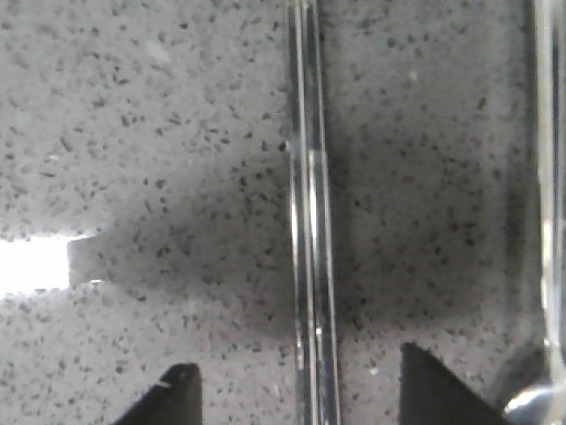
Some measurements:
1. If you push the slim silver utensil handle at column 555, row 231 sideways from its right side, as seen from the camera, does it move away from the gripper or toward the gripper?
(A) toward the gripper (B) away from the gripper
(A)
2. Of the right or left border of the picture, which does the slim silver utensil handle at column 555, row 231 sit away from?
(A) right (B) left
(B)
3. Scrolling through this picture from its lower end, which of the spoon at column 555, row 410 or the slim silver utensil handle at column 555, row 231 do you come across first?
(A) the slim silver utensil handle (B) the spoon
(B)
